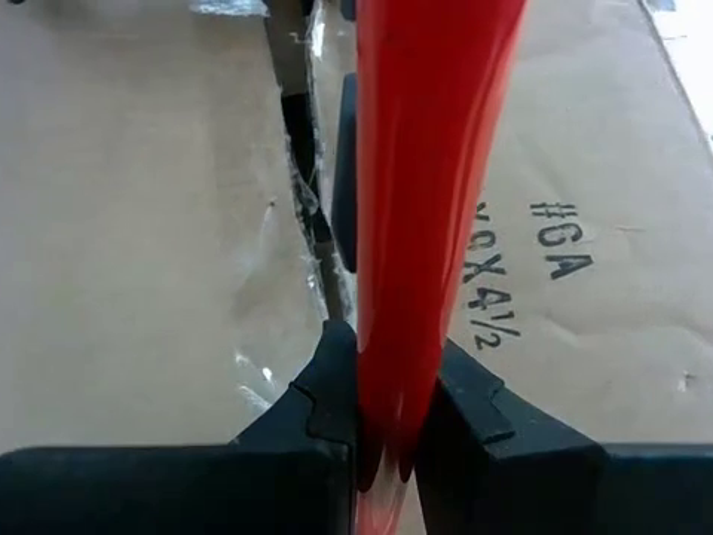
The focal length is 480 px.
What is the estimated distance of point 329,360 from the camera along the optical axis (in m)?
0.083

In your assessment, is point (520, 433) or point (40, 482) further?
point (520, 433)

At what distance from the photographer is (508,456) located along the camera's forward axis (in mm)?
52

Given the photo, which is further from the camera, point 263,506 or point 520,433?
point 520,433

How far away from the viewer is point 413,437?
79mm

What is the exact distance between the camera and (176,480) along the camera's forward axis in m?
0.035

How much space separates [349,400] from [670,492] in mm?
42

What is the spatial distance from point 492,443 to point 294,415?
0.025 metres

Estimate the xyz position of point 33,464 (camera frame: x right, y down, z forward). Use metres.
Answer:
(-0.024, 0.015, 0.034)

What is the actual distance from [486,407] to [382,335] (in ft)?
0.059

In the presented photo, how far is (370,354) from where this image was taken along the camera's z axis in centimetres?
7.0

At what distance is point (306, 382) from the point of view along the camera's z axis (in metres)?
0.074

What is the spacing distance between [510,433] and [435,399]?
15 mm

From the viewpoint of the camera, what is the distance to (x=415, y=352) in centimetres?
6.8

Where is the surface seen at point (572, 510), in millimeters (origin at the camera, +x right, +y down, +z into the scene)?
(17, 19, 38)

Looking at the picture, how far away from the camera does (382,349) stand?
6.8cm
